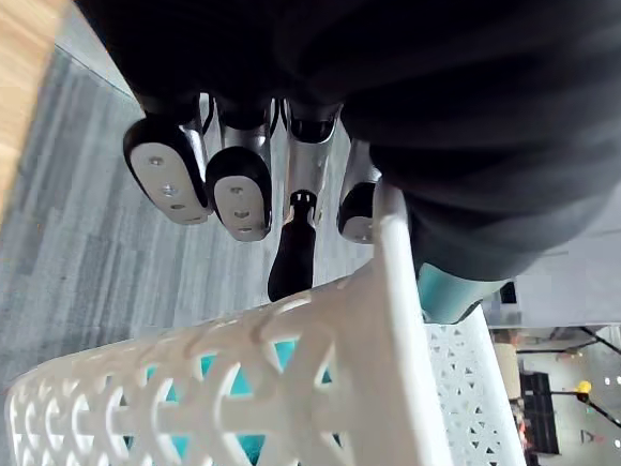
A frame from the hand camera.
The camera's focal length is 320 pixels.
Along the camera's viewing axis, the point at <218, 337> is 3.5 inches out.
Between the point at <173, 168> and the point at <72, 147>, the more distant from the lens is the point at <72, 147>.
The point at <474, 358> sits 8.6 inches from the camera.
The camera depth at the point at <102, 227> is 26.9 inches.
The estimated distance from the point at <72, 147> to the point at <279, 385> is 30.9 inches.
Measured from the camera, the closer of the point at <199, 287> and the point at <279, 385> is the point at <279, 385>.
Straight-line distance, the point at <102, 227> to the point at <173, 168>: 27.8 inches.
